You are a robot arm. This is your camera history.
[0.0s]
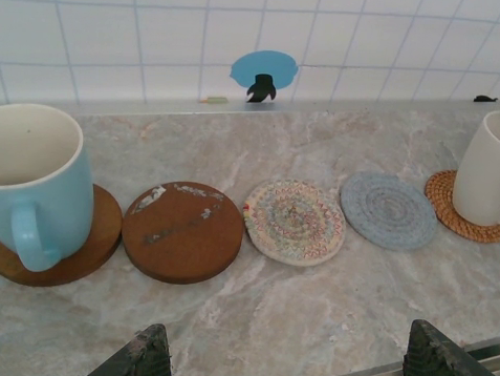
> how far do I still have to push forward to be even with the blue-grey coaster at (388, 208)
About 32.5 cm.
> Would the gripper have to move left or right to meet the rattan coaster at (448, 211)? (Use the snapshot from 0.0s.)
Right.
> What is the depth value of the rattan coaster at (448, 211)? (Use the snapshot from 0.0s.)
About 46.2 cm.
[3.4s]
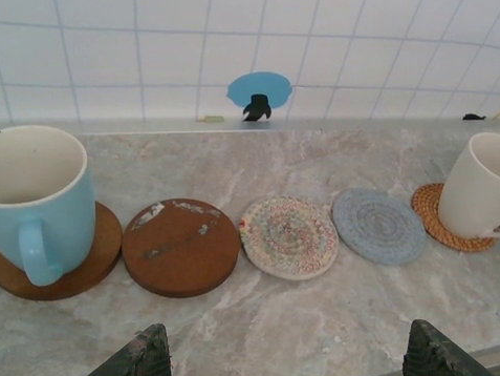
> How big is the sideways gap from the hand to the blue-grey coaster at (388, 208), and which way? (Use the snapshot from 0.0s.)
Right by 11.3 cm.
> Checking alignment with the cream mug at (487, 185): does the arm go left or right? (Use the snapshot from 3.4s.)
Right.
